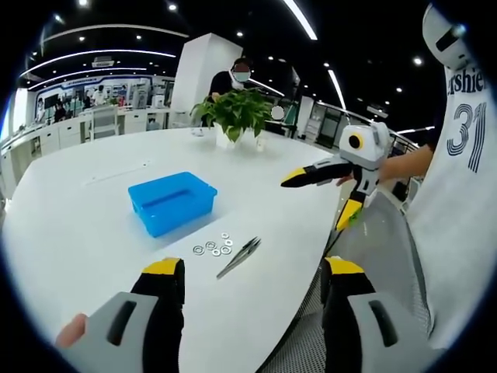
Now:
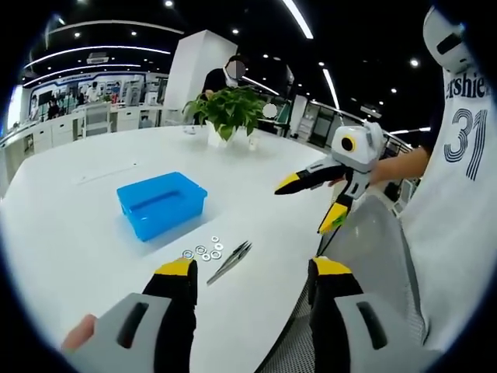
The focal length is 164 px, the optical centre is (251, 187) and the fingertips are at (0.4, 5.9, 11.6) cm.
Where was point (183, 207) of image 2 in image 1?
[194, 205]
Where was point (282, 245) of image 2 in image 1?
[290, 242]
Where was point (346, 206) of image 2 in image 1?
[360, 202]
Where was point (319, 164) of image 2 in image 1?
[326, 161]
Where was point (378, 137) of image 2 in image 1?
[385, 136]
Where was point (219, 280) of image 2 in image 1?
[229, 274]
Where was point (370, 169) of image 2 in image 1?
[378, 167]
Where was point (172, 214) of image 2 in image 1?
[183, 211]
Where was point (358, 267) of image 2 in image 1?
[366, 264]
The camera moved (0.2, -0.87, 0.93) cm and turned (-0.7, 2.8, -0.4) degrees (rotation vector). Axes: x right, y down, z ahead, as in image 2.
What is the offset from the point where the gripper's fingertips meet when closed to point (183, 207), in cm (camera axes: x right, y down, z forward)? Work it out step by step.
In image 1: (194, 205)
Lens distortion: small
Corrected for the turn = (194, 205) rotated by (0.7, -2.8, 0.4) degrees = (185, 203)
Parallax in y = 203 − 207 = -4 px, too small to triangulate
Depth by eye ≈ 28.8 cm
Right of the camera ≈ -12.8 cm
Down from the camera ≈ 3.7 cm
From the fingertips = (right, down, depth) − fingertips = (-12.8, 3.7, 28.8) − (0.4, 5.9, 11.6) = (-13.2, -2.2, 17.2) cm
Would the fingertips close on that exact spot? no
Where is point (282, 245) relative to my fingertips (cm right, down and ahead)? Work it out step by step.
In image 1: (290, 242)
Lens distortion: small
Corrected for the turn = (290, 242) rotated by (0.7, -2.8, 0.4) degrees = (281, 239)
Parallax in y = 239 − 245 = -6 px, too small to triangulate
Depth by eye ≈ 32.4 cm
Right of the camera ≈ 6.4 cm
Down from the camera ≈ 12.1 cm
From the fingertips = (right, down, depth) − fingertips = (6.4, 12.1, 32.4) − (0.4, 5.9, 11.6) = (6.0, 6.2, 20.8) cm
Would the fingertips close on that exact spot? no
